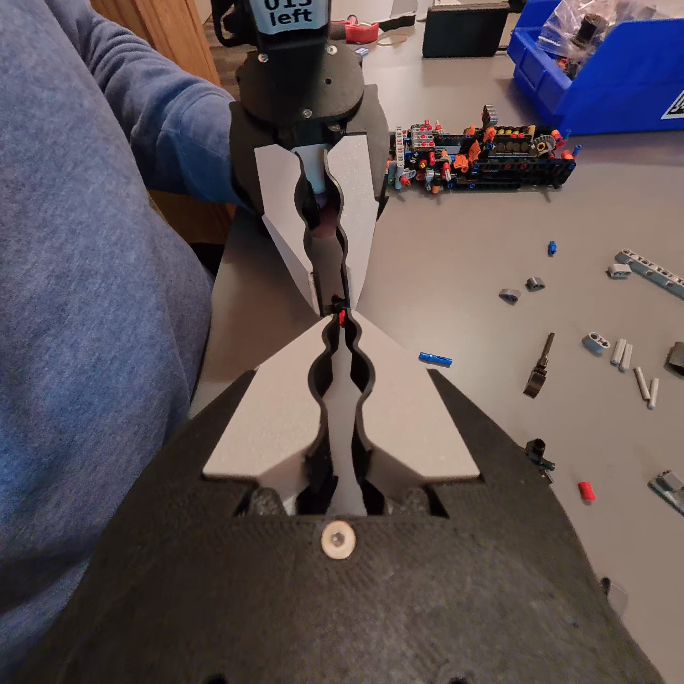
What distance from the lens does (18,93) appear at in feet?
0.459

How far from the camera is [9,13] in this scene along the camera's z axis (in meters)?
0.147

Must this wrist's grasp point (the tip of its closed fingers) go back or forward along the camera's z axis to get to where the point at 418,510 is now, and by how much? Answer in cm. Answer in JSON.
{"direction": "back", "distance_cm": 9.6}

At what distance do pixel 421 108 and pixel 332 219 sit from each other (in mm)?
340

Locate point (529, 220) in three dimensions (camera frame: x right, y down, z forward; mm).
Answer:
(191, -124, 292)

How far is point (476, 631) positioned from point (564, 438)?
19.6cm

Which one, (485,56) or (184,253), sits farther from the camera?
(485,56)

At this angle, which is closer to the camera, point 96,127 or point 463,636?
point 463,636

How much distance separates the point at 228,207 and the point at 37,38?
0.507 meters

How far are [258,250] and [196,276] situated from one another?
6.8cm

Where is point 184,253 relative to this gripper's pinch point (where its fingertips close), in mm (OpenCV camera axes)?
(-137, -62, 96)

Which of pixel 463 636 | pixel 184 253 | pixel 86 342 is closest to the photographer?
pixel 463 636

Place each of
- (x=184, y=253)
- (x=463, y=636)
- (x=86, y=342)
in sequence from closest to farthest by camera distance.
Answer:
(x=463, y=636), (x=86, y=342), (x=184, y=253)

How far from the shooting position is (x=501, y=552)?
48mm

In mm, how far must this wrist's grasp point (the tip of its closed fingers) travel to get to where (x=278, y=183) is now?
86

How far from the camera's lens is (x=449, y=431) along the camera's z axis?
74 millimetres

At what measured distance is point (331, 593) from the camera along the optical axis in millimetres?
43

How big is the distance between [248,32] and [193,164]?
1.927 metres

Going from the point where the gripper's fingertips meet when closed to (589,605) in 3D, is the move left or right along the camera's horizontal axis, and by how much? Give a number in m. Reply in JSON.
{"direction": "right", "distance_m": 0.039}

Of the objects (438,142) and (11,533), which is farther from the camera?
(438,142)

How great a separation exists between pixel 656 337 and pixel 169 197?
779 mm

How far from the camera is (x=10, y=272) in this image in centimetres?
12.3

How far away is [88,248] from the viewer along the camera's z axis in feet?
0.501

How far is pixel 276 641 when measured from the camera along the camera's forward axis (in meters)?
0.039

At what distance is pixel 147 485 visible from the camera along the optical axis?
61 millimetres

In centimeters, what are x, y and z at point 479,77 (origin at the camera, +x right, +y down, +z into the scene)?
(22.3, -42.9, 46.5)

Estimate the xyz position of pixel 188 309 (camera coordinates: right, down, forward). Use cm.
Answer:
(-12.1, -2.5, 22.6)
